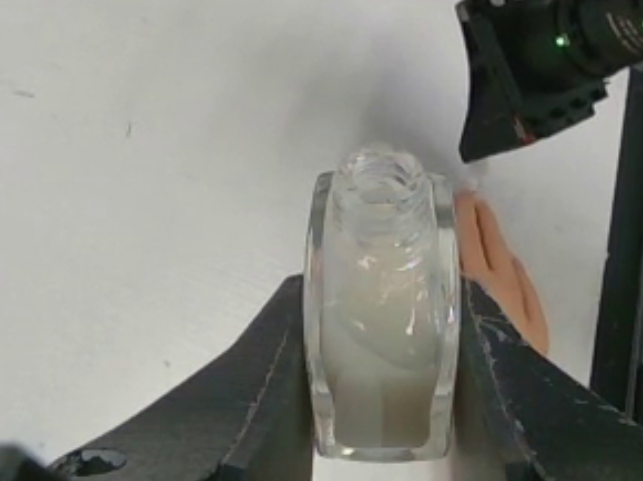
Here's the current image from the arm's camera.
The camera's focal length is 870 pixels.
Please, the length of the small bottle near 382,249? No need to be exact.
around 5 cm
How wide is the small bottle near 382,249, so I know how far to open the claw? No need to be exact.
Just about 2 cm.
